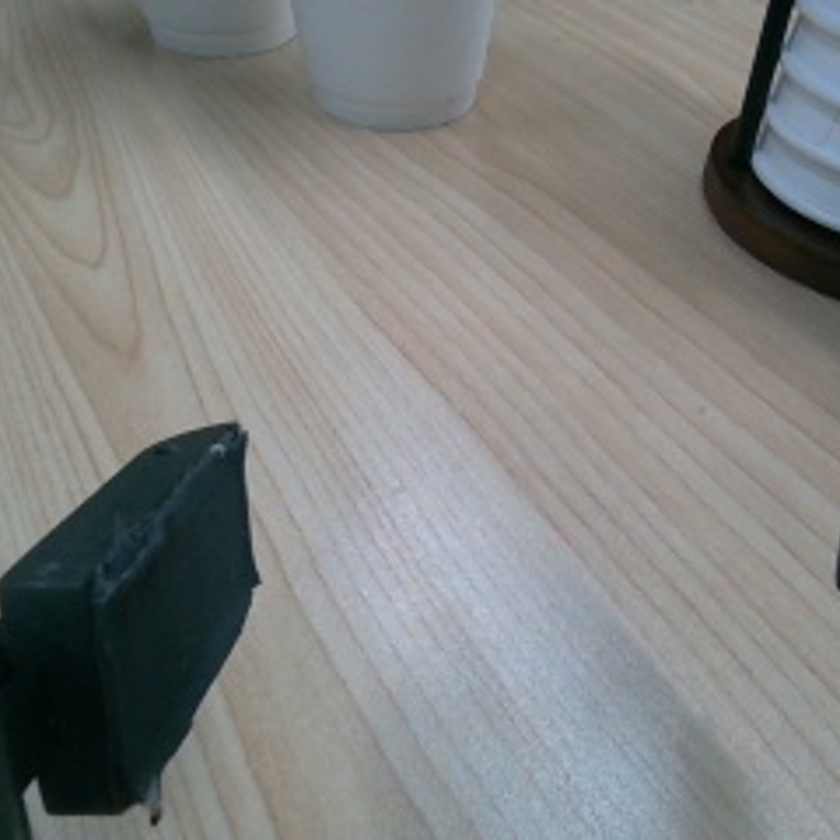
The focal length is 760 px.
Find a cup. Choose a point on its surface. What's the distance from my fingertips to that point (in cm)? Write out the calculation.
Where the fingertips would meet: pixel (537, 463), depth ≈ 11.2 cm
Cup: pixel (393, 50), depth ≈ 24.0 cm
Forward = object depth − fingertip depth = 24.0 − 11.2 = 12.8 cm
Right of the fingertips ≈ -3.5 cm
Down from the fingertips ≈ -12.3 cm
Distance = √(forward² + right² + down²) = √(12.8² + (-3.5)² + (-12.3)²) = 18.1 cm
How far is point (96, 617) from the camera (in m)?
0.061
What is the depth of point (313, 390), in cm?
17.2
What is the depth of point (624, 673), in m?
0.129
